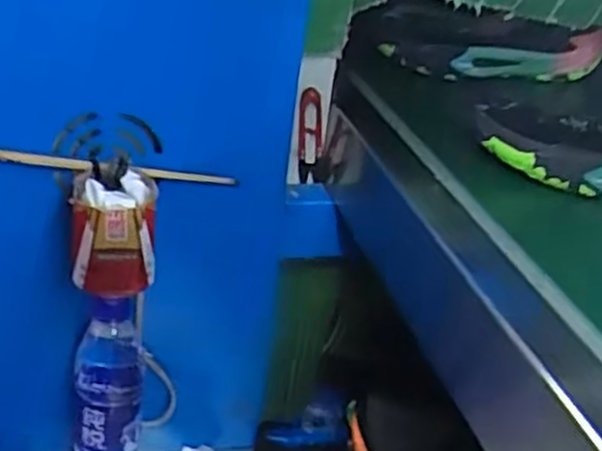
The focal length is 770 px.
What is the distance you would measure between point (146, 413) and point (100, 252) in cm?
24.0

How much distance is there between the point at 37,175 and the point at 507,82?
47.4 centimetres

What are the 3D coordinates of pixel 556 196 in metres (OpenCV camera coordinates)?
(0.192, -0.022, 0.589)

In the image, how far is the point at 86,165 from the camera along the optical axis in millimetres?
617

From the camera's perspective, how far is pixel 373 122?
2.279 ft

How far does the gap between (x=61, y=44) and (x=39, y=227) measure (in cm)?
47.4

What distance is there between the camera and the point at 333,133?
692 mm

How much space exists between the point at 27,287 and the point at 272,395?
29.5 cm

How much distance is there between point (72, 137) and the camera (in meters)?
0.633

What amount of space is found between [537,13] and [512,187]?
0.196 meters

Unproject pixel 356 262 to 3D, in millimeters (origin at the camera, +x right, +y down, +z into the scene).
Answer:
(54, 37, 754)

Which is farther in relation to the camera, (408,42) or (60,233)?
(408,42)

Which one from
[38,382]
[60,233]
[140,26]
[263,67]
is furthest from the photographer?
[140,26]

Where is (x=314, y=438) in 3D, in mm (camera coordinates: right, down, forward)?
(15, 255, 905)

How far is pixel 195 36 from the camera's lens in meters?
0.949

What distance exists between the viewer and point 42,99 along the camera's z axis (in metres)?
1.133

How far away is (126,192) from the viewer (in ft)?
1.998

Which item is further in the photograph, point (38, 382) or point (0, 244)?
point (38, 382)

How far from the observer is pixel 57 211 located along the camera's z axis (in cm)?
64.4

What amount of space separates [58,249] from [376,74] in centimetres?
36.0

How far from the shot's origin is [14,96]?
114.8 cm

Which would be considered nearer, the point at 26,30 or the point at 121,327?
the point at 121,327

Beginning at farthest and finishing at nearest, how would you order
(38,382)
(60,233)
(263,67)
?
(263,67)
(38,382)
(60,233)
